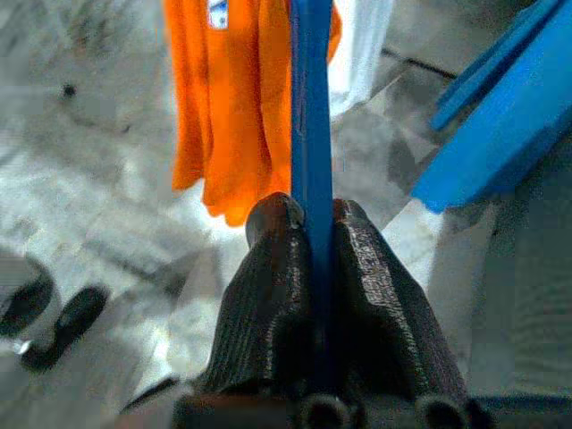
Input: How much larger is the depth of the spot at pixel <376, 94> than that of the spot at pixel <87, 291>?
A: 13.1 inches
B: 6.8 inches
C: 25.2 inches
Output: A
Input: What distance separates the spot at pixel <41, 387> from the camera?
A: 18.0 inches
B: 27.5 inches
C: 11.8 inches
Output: B
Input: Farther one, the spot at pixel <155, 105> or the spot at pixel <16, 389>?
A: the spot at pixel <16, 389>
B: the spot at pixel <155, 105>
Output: B
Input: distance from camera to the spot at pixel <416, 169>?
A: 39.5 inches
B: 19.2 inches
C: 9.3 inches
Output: A
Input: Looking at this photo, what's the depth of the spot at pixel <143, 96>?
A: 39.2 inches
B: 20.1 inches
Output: A
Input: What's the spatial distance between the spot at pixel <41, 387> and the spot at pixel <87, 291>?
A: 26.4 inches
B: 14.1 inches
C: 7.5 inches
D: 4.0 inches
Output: C
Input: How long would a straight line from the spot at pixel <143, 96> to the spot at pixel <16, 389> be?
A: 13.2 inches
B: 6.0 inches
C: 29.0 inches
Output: C
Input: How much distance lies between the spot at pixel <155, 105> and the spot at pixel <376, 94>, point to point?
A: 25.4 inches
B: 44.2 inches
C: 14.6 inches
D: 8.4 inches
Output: A
